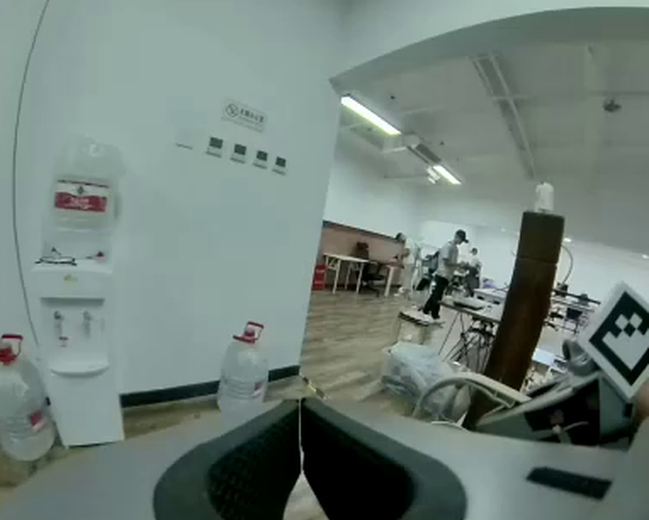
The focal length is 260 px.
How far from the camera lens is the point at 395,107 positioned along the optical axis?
3548 mm

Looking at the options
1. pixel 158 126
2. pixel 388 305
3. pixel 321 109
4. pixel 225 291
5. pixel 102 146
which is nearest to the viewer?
pixel 102 146

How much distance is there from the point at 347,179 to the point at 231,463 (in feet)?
15.069

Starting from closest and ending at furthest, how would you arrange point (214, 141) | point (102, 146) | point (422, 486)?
1. point (422, 486)
2. point (102, 146)
3. point (214, 141)

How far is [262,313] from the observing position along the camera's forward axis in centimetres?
146.8

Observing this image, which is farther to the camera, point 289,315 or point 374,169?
point 374,169

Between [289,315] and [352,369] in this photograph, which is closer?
[289,315]

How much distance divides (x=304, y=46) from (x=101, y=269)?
5.321 ft

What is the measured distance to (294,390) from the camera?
157.5 centimetres

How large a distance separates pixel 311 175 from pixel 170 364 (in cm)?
134.6

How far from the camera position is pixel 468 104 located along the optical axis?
3.099 metres

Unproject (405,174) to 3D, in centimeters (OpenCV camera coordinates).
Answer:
(164.7, -175.5, 508.4)

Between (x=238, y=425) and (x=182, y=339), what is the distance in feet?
4.405

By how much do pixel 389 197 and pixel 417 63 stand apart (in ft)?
13.045

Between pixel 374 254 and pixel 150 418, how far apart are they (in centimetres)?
475.9

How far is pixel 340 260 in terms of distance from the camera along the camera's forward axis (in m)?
4.684

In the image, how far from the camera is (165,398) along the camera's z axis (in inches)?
44.29

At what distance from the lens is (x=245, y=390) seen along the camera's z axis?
1176 millimetres

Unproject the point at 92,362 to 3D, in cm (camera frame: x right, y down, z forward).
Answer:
(-87.8, 37.9, 70.6)

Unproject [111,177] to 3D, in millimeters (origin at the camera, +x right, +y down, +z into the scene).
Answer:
(-749, -312, 728)

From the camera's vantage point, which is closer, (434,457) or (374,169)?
(434,457)

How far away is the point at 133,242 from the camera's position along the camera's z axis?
3.157 ft

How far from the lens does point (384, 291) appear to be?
531.0 centimetres
